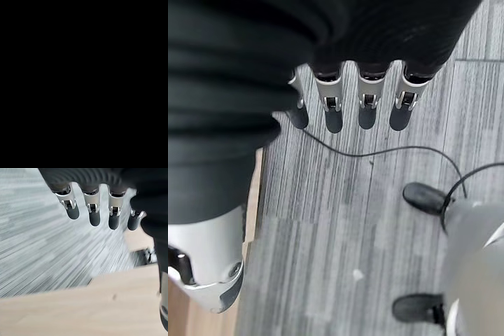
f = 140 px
how far is the surface at [71, 279] from the surface at [13, 245] in real life
Answer in millimeters.
Answer:
454 mm
What is the distance between the camera and the surface at [13, 245] in millimeters?
Answer:
800 mm
distance camera the surface at [33, 333]
Answer in millimeters.
Answer:
459 mm
Which lies at the greater depth: the surface at [44, 332] or the surface at [59, 220]?
Answer:
the surface at [59, 220]
Check which of the surface at [79, 297] and the surface at [161, 302] is farther from the camera.
Answer:
the surface at [79, 297]
So is the surface at [71, 279] further from the camera than 2000 mm, would you say? Write 1 for yes and 0 for no.
Answer:
0
The surface at [33, 333] from the surface at [161, 302], distance in millimeters?
Answer:
499 mm
